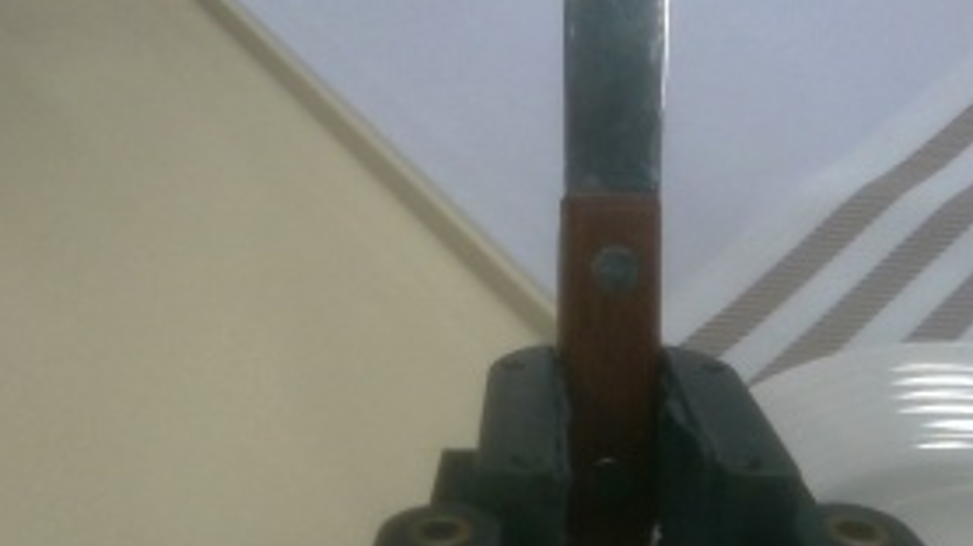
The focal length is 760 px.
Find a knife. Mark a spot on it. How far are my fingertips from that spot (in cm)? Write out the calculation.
Where the fingertips would meet: at (597, 401), depth ≈ 11.2 cm
Knife: at (610, 201), depth ≈ 9.3 cm
Forward = object depth − fingertip depth = 9.3 − 11.2 = -1.9 cm
Right of the fingertips ≈ 0.0 cm
Down from the fingertips ≈ -2.6 cm
Straight-line distance = √(forward² + right² + down²) = √((-1.9)² + 0.0² + (-2.6)²) = 3.2 cm
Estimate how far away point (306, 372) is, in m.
0.234
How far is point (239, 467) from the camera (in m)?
0.220
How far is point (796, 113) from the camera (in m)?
0.286
